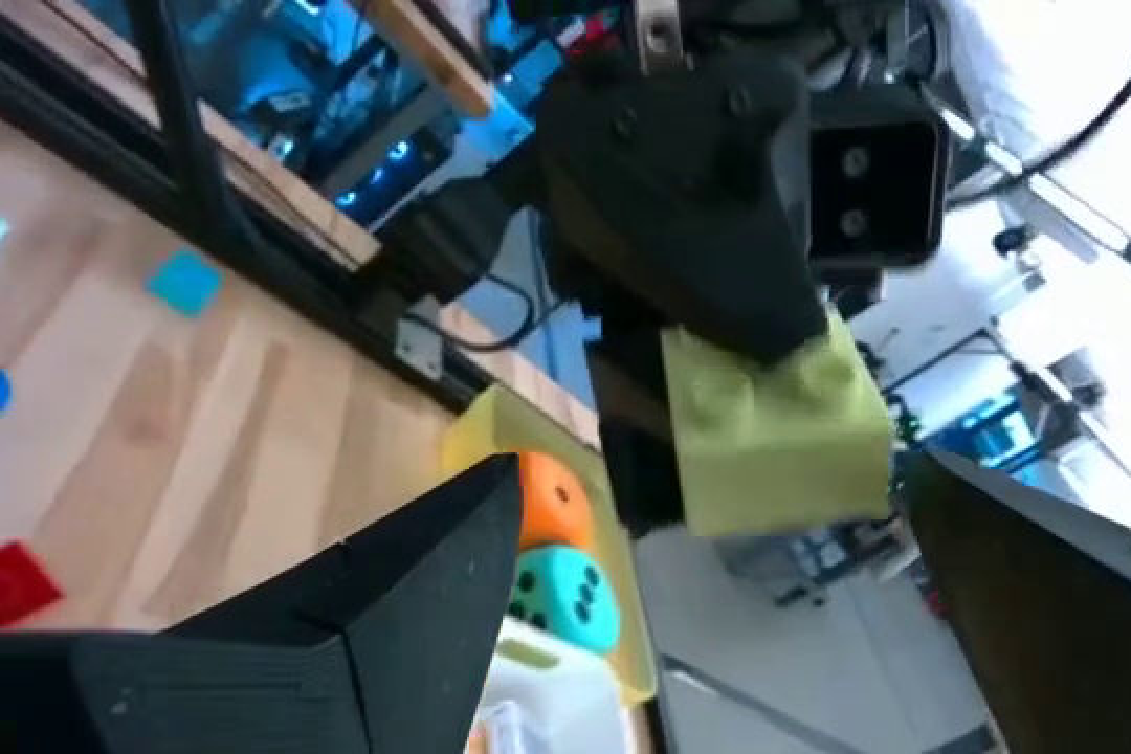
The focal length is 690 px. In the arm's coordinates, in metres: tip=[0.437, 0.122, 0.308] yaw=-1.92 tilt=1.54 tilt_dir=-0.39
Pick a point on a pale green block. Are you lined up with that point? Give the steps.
Pale green block: pixel (784, 428)
Going straight down, the gripper lands at: (733, 489)
Error right in the image ≈ -0.008 m (as if seen from straight overhead; perspective puts the point's pixel right of the landing spot)
Error up in the image ≈ -0.008 m (as if seen from straight overhead; perspective puts the point's pixel above the landing spot)
Image right, in the arm's axes = (cos(yaw), sin(yaw)) = (cos(-1.92), sin(-1.92)) = (-0.342, -0.940)
Image up, in the arm's axes = (-sin(yaw), cos(yaw)) = (0.940, -0.342)
Move = error right × image right + error up × image up = -0.008 × (-0.342, -0.940) + (-0.008) × (0.940, -0.342) = (-0.005, 0.010) m
Goal = tip + move = (0.437, 0.122) + (-0.005, 0.010) = (0.432, 0.132) m
Distance to move = √((-0.005)² + 0.010²) = 0.011 m
Lined up (within 0.02 m)? 0.011 < 0.02, so yes
